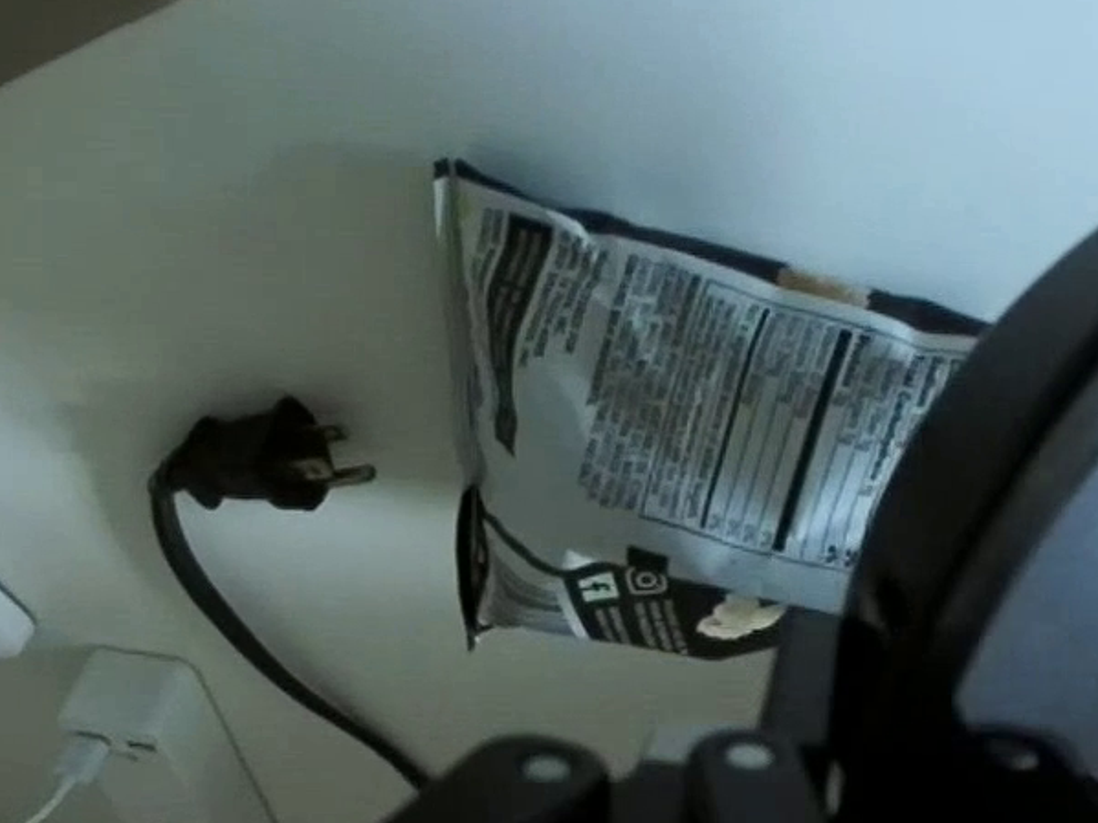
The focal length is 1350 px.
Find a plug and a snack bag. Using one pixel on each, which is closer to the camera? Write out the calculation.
Plug: pixel (255, 455), depth ≈ 37.8 cm
Snack bag: pixel (699, 404), depth ≈ 29.1 cm
Depths: 29.1 < 37.8
Answer: snack bag
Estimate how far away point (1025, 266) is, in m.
0.28
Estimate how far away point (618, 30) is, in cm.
26.3
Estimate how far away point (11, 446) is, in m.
0.44
